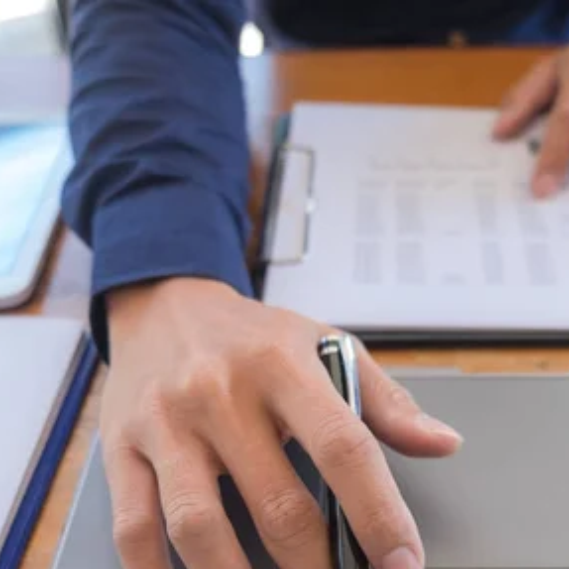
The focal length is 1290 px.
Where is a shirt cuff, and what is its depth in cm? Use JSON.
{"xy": [163, 244], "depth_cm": 54.2}
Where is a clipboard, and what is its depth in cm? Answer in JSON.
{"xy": [300, 227], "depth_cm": 59.9}
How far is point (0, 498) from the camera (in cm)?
48.0
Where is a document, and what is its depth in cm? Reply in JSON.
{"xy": [562, 252], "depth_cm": 58.4}
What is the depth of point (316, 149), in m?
0.659
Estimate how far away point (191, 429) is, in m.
0.468
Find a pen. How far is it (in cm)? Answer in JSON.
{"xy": [349, 546], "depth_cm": 43.9}
